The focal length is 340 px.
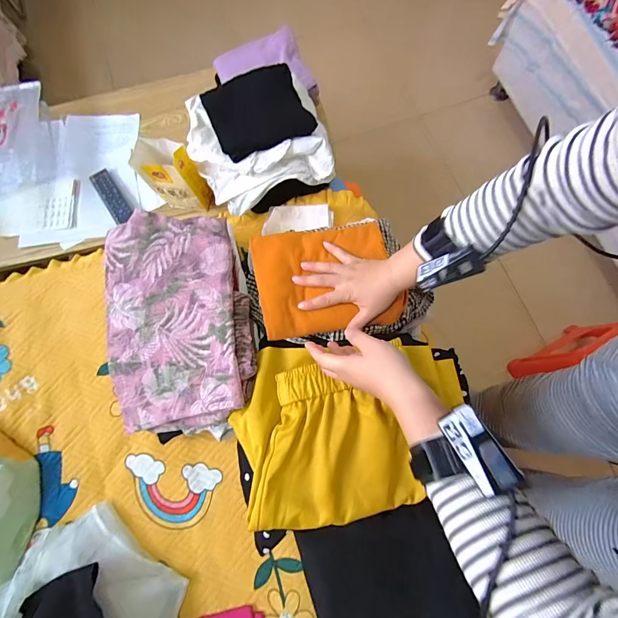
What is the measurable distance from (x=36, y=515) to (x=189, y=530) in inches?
11.00

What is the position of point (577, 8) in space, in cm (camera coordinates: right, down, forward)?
(82.5, -92.5, 104.0)

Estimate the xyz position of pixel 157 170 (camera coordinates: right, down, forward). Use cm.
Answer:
(-30.6, -27.8, 68.0)

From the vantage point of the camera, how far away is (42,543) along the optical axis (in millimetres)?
597

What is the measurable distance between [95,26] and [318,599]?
2886 mm

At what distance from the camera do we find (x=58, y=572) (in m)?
0.581

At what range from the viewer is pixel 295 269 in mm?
523

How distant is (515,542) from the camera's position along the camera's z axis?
255 mm

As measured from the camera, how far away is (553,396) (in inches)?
23.04

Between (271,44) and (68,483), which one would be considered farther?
(271,44)

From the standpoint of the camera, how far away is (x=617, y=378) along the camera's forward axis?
1.571 ft

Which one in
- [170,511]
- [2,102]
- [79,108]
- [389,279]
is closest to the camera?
[389,279]

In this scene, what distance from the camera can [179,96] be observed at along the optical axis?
904 mm

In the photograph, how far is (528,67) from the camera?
3.826 ft

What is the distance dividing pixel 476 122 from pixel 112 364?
1.658 metres

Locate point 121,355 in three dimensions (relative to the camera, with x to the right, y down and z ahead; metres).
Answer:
(-0.295, 0.074, 0.531)

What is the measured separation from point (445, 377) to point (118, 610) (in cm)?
64.9

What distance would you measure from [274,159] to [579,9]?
1157 mm

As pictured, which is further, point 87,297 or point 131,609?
point 87,297

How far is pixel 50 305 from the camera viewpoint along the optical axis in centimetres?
71.7

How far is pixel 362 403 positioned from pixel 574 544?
39.1 cm

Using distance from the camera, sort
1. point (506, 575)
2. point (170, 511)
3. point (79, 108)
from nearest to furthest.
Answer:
1. point (506, 575)
2. point (170, 511)
3. point (79, 108)

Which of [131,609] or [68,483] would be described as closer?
[131,609]
